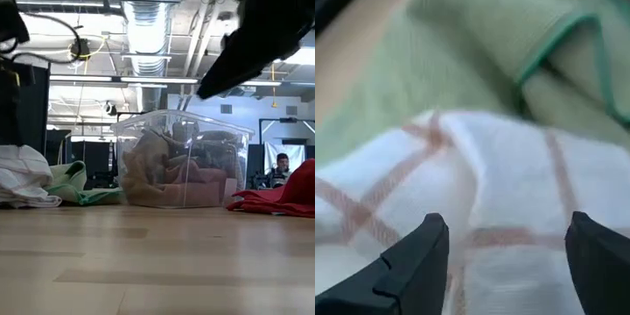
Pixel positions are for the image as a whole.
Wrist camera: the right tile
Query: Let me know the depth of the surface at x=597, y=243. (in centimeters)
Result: around 8.1 centimeters
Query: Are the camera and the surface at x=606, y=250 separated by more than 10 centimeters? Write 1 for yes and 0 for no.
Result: 0
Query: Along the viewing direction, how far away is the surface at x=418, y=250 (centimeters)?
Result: around 7.7 centimeters
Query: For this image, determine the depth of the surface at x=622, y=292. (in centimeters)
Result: around 7.0 centimeters
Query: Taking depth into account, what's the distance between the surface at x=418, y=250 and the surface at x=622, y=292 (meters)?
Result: around 0.046 meters
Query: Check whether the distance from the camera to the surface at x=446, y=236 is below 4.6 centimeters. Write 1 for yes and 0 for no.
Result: 0
